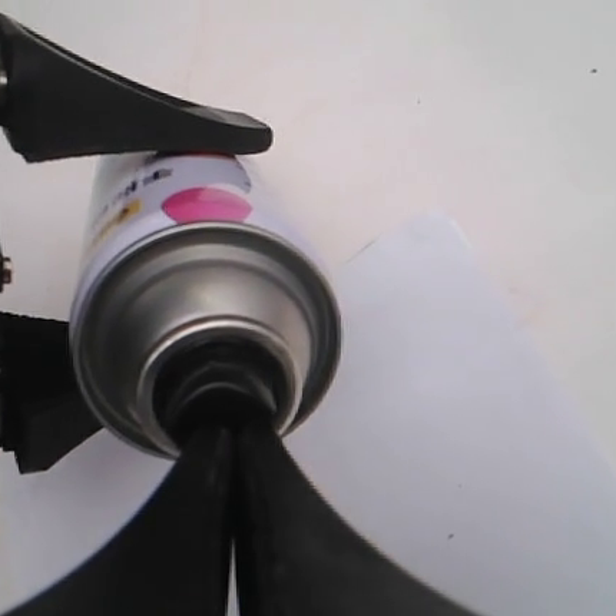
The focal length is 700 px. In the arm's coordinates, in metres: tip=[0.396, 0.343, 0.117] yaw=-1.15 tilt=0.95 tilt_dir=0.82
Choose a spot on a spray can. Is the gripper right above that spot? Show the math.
Spray can: pixel (201, 294)
Where the gripper would land: (419, 599)
Gap right in the picture ≈ -0.004 m
Gap up in the picture ≈ 0.041 m
Picture right, in the arm's axes = (cos(yaw), sin(yaw)) = (cos(-1.15), sin(-1.15)) = (0.408, -0.913)
Picture up, in the arm's axes = (-sin(yaw), cos(yaw)) = (0.913, 0.408)
Move = gap right × picture right + gap up × picture up = -0.004 × (0.408, -0.913) + 0.041 × (0.913, 0.408) = (0.036, 0.020) m
New position = tip + move = (0.396, 0.343) + (0.036, 0.020) = (0.432, 0.363) m
Distance to move = √(0.036² + 0.020²) = 0.041 m
Lined up (within 0.02 m)? 0.041 ≥ 0.02, so no
